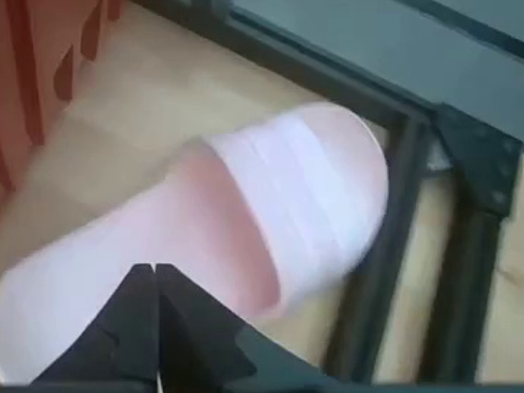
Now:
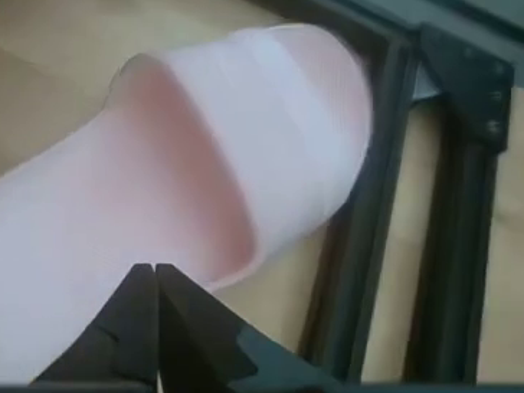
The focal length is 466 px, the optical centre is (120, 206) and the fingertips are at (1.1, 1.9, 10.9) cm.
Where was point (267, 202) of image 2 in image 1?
[290, 256]
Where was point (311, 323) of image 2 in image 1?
[329, 358]
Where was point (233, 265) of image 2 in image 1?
[262, 307]
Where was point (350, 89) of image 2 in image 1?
[367, 162]
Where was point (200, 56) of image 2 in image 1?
[240, 139]
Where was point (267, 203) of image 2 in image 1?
[290, 257]
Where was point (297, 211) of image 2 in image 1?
[316, 264]
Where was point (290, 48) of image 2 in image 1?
[315, 130]
